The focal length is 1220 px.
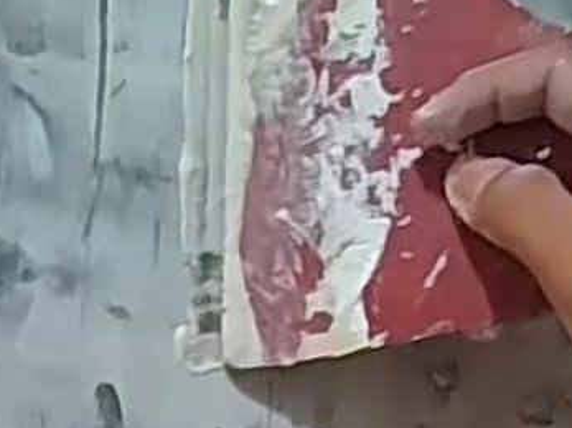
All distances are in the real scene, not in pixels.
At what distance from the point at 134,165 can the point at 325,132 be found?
0.185 feet

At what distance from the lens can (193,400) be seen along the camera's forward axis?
0.35 meters

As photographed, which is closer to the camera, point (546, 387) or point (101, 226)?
point (101, 226)

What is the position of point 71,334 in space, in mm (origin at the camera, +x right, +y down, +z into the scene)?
(-60, 34, 343)

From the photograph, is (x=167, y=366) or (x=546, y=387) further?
(x=546, y=387)

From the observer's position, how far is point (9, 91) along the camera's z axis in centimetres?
34.7

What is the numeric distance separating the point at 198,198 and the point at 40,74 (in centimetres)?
5.6

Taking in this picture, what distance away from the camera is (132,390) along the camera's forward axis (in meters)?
0.35

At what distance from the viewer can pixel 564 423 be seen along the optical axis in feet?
1.28

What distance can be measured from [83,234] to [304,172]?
0.217 ft

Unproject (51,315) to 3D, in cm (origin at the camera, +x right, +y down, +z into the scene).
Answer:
(-6.5, 2.8, 34.1)

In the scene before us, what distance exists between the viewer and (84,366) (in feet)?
1.12

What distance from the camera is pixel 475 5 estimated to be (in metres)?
0.36

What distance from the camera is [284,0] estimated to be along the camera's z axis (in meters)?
0.37

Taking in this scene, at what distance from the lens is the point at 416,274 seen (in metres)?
0.35

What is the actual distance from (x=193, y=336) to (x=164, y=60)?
82 millimetres

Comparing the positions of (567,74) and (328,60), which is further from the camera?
(328,60)

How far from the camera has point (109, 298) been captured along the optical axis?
348mm

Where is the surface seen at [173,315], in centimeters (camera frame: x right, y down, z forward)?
(-3.2, 2.9, 35.4)

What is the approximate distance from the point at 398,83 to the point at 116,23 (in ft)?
0.27
